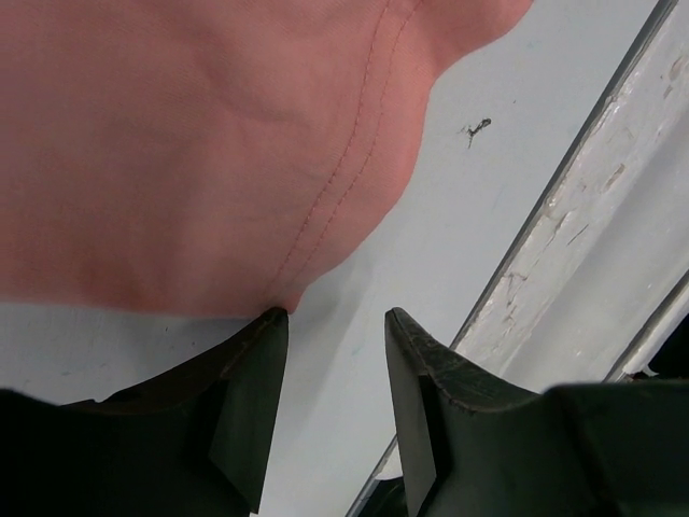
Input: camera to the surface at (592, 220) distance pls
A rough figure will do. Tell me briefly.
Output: The surface at (592, 220) sits 25 centimeters from the camera.
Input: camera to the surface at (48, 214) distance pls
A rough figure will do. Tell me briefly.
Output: The surface at (48, 214) sits 9 centimeters from the camera.
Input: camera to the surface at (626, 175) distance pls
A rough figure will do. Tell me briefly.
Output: The surface at (626, 175) sits 24 centimeters from the camera.
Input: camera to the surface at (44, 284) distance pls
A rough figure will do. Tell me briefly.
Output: The surface at (44, 284) sits 10 centimeters from the camera.
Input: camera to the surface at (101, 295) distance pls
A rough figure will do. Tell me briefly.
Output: The surface at (101, 295) sits 11 centimeters from the camera.
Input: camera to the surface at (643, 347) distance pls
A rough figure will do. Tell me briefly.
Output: The surface at (643, 347) sits 58 centimeters from the camera.
